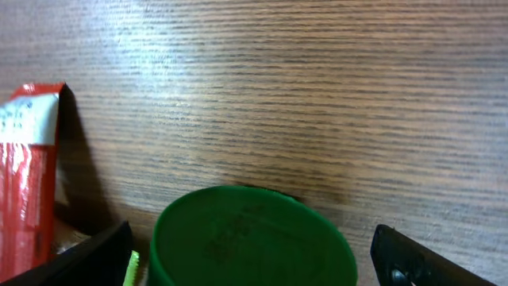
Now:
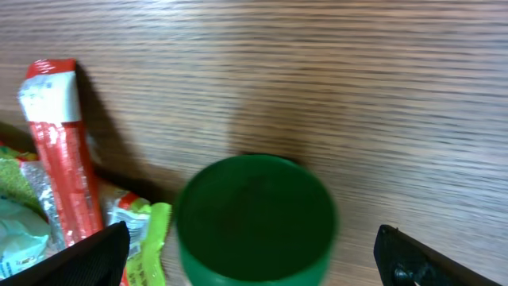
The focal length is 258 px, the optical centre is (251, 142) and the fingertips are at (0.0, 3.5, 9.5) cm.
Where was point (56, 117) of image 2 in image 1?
[26, 139]
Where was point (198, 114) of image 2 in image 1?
[184, 141]
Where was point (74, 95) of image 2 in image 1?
[52, 117]
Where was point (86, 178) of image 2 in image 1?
[43, 213]
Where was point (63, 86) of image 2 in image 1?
[43, 106]
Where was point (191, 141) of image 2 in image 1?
[173, 174]
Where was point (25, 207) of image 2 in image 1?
out of view
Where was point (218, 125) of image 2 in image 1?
[204, 154]
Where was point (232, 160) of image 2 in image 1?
[223, 189]
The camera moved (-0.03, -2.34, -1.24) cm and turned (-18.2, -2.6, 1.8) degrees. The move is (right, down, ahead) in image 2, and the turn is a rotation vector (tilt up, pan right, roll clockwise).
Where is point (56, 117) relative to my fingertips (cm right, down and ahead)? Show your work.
Same point in image 1: (26, 139)
Lens distortion: small
Without the rotation = (26, 139) rotated by (18.2, 2.6, -1.8) degrees = (34, 63)
Shift in y = 63 − 117 = -54 px
Pixels from centre = 63 − 142 = -79 px
Depth = (focal length × move down − pixels from centre × move ahead) / shift = (258 × (-2.34) − (-79) × (-1.24)) / (-54) = (-603.72 − 97.96) / (-54) = -701.68 / (-54) = 13.0 cm
Right of the camera = (x − centre x) × depth / focal length = (56 − 251) × 13.0 / 258 = -9.8 cm
Down from the camera = (y − centre y) × depth / focal length = (117 − 142) × 13.0 / 258 = -1.3 cm
Offset = (right, down, depth) − fingertips = (-9.8, -1.3, 13.0) − (0.0, 3.5, 9.5) = (-9.8, -4.8, 3.5) cm
Between the fingers? no
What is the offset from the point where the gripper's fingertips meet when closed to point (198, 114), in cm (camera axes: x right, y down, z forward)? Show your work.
Same point in image 1: (184, 141)
Lens distortion: small
Without the rotation = (184, 141) rotated by (18.2, 2.6, -1.8) degrees = (192, 59)
Shift in y = 59 − 114 = -55 px
Pixels from centre = 59 − 142 = -83 px
Depth = (focal length × move down − pixels from centre × move ahead) / shift = (258 × (-2.34) − (-83) × (-1.24)) / (-55) = (-603.72 − 102.92) / (-55) = -706.64 / (-55) = 12.8 cm
Right of the camera = (x − centre x) × depth / focal length = (198 − 251) × 12.8 / 258 = -2.6 cm
Down from the camera = (y − centre y) × depth / focal length = (114 − 142) × 12.8 / 258 = -1.4 cm
Offset = (right, down, depth) − fingertips = (-2.6, -1.4, 12.8) − (0.0, 3.5, 9.5) = (-2.6, -4.9, 3.3) cm
Between the fingers? no
